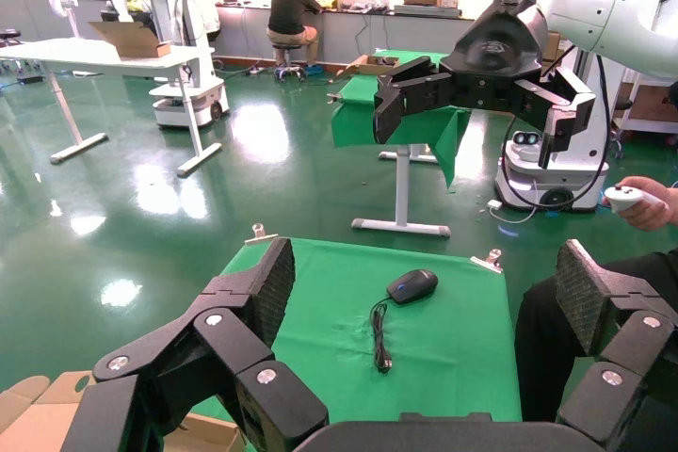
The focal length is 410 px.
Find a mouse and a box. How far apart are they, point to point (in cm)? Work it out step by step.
Mouse: at (414, 286), depth ~ 84.2 cm
Box: at (40, 404), depth ~ 58.6 cm
Difference in the image plane ~ 56.5 cm
Depth difference = 84.2 - 58.6 = 25.6 cm
Total distance = sqrt(difference in the image plane**2 + depth difference**2) = sqrt(56.5**2 + 25.6**2) = 62.0 cm
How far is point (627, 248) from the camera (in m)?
2.486
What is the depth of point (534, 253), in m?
2.379
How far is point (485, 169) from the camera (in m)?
3.270
